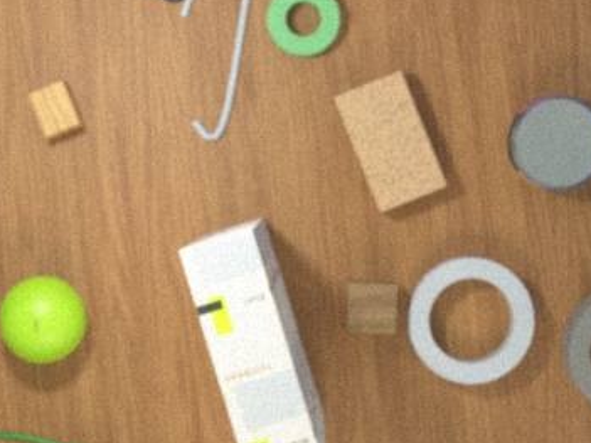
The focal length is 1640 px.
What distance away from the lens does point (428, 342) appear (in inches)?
57.04

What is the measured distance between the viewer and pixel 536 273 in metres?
1.470

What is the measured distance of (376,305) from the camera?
1428 millimetres

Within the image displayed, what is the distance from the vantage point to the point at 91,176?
57.91 inches

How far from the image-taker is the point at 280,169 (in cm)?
146.9

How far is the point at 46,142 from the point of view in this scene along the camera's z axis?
1.470 meters
